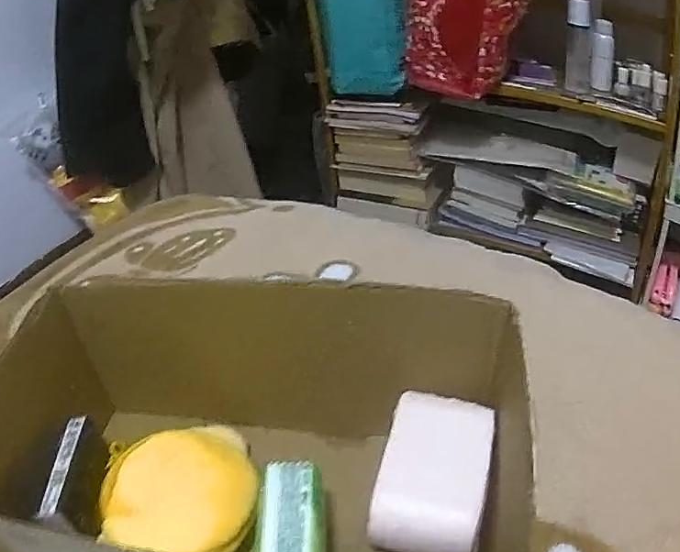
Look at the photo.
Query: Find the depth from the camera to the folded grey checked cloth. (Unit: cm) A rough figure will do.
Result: Not in view
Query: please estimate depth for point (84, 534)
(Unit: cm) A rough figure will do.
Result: 24 centimetres
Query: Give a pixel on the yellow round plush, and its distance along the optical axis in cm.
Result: (180, 491), 25 centimetres
